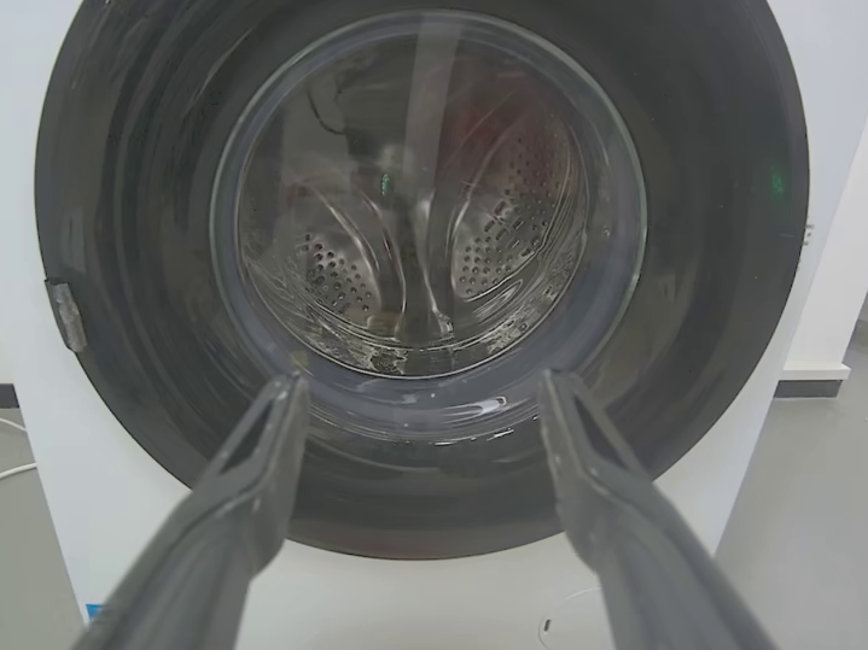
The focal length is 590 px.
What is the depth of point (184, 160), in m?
0.38
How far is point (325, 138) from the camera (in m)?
0.41
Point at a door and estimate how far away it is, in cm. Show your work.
Location: (150, 177)
Edge pixels: (41, 248), (798, 248)
Apparent size = 798 - 41 = 757 px
Physical size ~ 49.1 cm
Depth = focal length * physical size / apparent size = 590 * 49.1 / 757 = 38.3 cm
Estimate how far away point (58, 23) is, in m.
0.34
